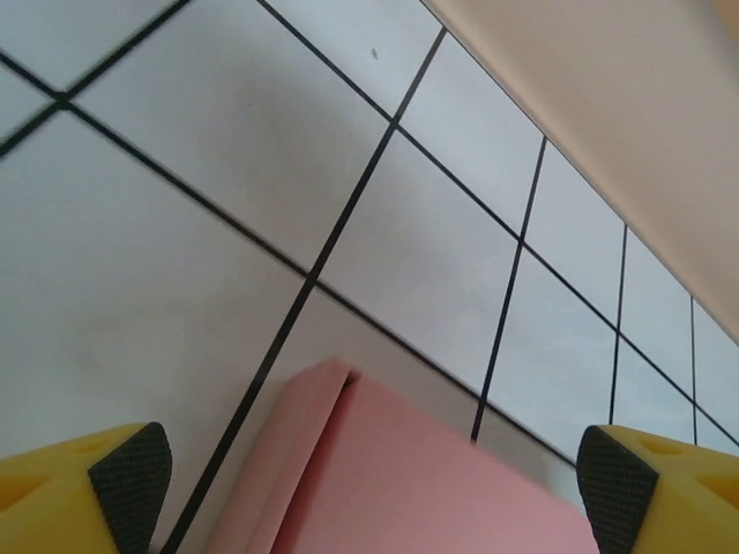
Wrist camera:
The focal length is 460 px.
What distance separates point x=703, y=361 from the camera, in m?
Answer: 0.358
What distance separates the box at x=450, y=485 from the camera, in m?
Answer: 0.134
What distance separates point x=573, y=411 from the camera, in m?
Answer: 0.247
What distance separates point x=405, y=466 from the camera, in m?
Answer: 0.127
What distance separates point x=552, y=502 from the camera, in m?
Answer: 0.156
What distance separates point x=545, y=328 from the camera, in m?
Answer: 0.253
